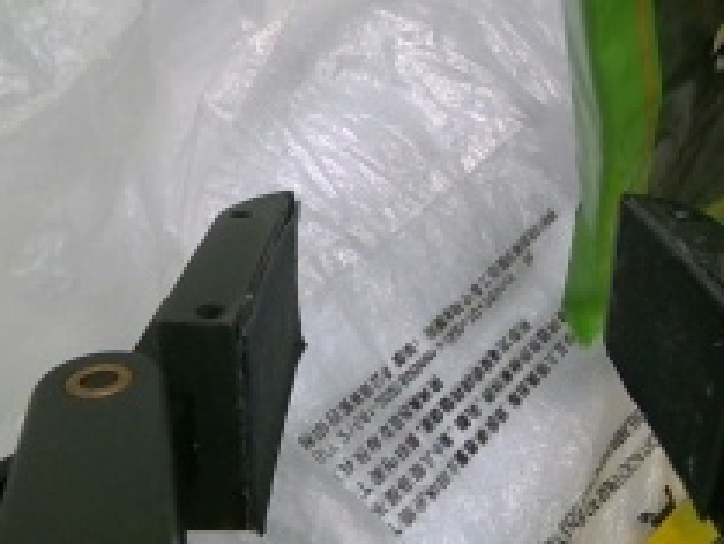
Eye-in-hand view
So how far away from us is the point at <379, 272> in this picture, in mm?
186mm
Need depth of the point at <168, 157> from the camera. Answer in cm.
18.0cm
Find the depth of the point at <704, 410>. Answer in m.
0.083m
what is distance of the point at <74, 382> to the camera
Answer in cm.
7.1cm
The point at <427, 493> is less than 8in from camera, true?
Yes
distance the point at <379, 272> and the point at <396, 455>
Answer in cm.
4.5cm
